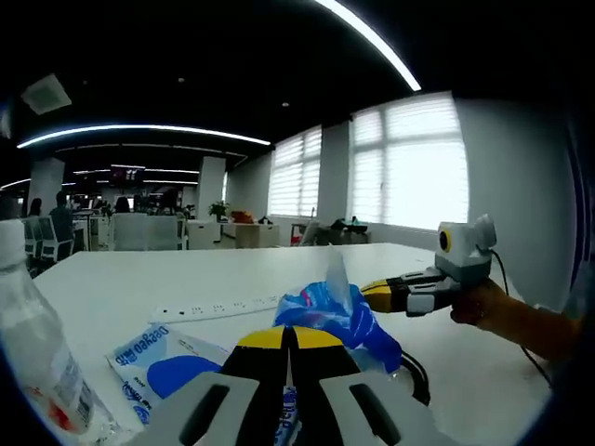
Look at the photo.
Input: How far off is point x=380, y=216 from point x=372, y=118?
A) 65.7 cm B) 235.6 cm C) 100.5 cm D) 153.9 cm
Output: D)
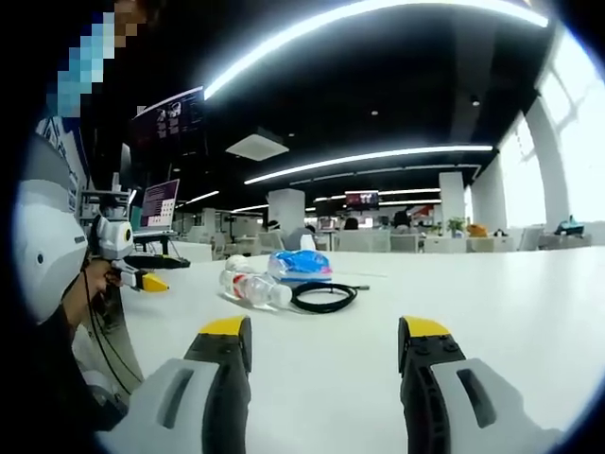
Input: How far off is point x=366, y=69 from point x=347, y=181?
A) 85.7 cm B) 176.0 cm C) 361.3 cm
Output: C)
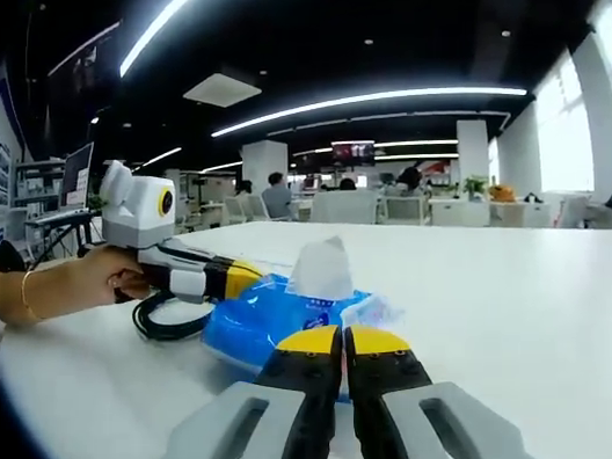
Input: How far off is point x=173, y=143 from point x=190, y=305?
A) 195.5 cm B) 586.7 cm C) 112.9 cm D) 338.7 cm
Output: B)
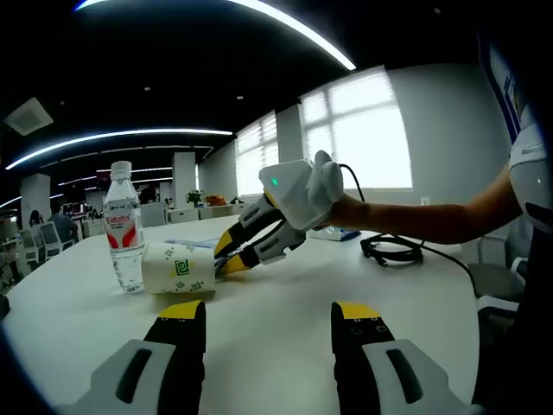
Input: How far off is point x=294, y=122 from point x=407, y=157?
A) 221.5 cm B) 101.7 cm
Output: A)
